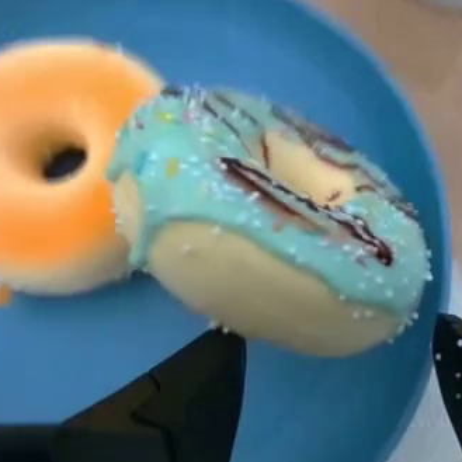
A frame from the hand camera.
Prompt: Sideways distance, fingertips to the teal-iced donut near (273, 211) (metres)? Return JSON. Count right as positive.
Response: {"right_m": -0.015}

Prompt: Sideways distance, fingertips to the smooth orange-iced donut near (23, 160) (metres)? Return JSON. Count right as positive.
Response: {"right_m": -0.087}

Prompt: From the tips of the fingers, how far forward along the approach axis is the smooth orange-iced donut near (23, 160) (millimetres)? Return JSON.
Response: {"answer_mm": 30}

